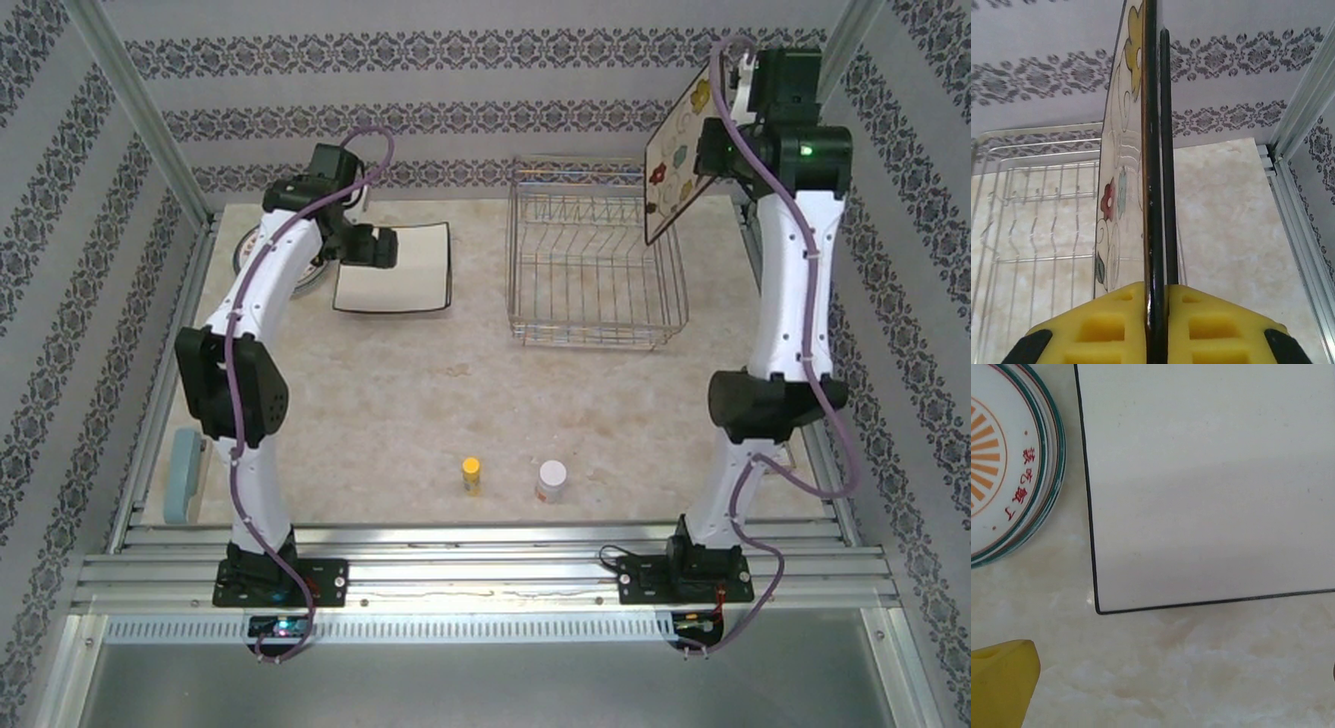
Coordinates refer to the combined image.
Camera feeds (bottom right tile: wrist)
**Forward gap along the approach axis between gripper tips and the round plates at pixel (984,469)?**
Around 0.178 m to go.

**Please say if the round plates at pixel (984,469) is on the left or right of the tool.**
Easy: left.

